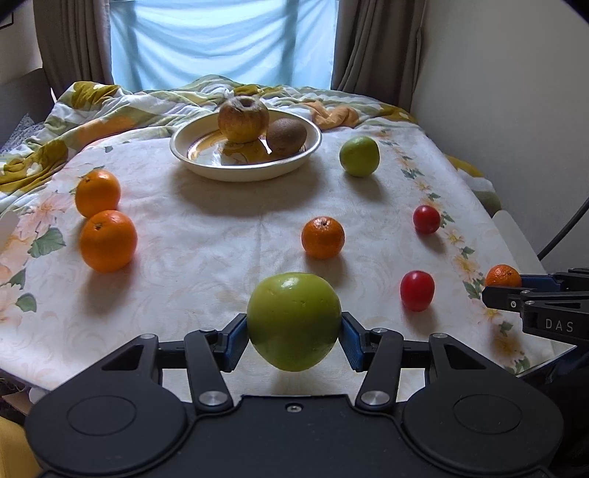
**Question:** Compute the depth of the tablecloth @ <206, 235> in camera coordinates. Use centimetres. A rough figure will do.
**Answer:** about 24 cm

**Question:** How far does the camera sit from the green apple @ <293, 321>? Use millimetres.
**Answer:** about 116 mm

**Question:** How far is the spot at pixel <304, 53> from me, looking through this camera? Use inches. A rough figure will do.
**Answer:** about 47 in

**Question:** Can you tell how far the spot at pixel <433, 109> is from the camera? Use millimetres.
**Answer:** about 997 mm

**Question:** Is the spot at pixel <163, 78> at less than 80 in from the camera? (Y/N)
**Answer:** Y

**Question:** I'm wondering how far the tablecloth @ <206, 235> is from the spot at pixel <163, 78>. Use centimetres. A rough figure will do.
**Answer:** about 153 cm

